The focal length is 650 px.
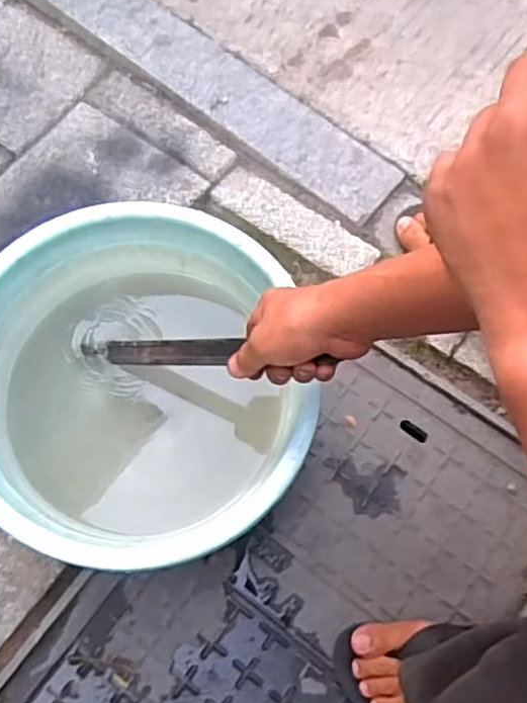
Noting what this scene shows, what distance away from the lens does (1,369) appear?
0.70 m

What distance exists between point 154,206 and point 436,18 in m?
0.64

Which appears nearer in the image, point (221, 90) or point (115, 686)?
point (115, 686)

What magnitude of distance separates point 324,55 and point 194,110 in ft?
0.75

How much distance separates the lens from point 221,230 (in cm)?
71.2

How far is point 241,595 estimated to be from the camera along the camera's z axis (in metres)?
0.73

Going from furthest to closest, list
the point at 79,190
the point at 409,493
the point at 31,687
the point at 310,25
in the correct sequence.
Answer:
the point at 310,25 > the point at 79,190 > the point at 409,493 > the point at 31,687

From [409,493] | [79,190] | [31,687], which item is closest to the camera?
[31,687]

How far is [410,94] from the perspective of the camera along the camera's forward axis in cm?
98.7

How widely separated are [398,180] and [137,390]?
0.47m

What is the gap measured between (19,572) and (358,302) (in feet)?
1.61

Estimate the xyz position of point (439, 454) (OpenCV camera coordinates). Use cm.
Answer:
(20.9, 12.3, 78.5)

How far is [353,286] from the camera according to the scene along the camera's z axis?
0.50 meters

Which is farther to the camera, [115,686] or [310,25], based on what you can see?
[310,25]

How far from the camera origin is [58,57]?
96.7cm

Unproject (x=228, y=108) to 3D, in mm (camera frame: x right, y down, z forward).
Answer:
(-51, -349, 941)

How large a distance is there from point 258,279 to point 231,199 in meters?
0.23

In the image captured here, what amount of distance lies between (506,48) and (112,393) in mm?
796

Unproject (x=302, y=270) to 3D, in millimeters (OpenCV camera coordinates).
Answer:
(52, -107, 869)

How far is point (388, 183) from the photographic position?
36.16 inches

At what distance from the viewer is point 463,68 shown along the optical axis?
3.318ft

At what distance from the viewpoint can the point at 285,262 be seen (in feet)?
2.87

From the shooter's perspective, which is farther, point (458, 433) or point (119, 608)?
point (458, 433)
